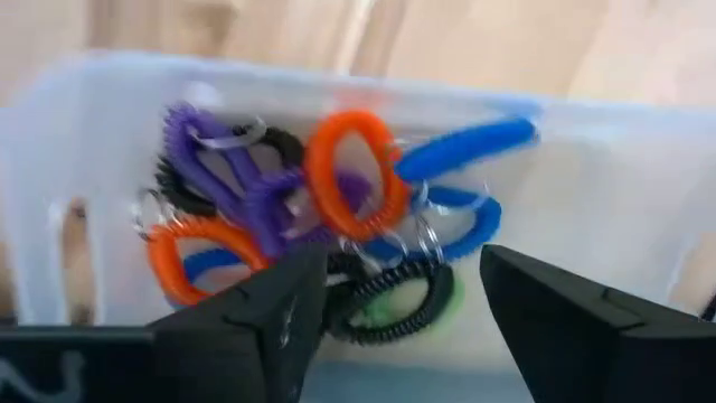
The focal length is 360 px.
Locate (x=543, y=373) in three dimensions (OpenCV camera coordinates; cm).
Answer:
(3.8, 3.5, 7.4)

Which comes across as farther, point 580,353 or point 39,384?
point 580,353

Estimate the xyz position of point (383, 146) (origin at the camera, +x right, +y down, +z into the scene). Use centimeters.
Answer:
(0.8, -2.2, 13.8)

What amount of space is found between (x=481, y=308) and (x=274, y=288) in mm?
150

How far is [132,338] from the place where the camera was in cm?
3.5

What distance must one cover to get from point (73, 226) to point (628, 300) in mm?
199

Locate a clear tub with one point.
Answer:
(627, 202)

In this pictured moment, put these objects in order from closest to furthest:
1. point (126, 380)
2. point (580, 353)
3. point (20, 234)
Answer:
point (126, 380)
point (580, 353)
point (20, 234)

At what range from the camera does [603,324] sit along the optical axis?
0.06 m

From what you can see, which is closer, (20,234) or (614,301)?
(614,301)

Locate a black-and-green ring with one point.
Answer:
(392, 311)

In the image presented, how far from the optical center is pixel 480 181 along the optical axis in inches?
6.52

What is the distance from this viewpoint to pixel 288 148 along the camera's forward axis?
13.8cm

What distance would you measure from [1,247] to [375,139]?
0.553ft

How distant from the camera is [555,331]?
6.9cm

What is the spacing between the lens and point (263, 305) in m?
0.07

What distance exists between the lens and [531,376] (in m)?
0.08

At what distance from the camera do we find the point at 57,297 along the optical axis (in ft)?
0.53

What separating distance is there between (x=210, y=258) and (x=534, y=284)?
123 millimetres
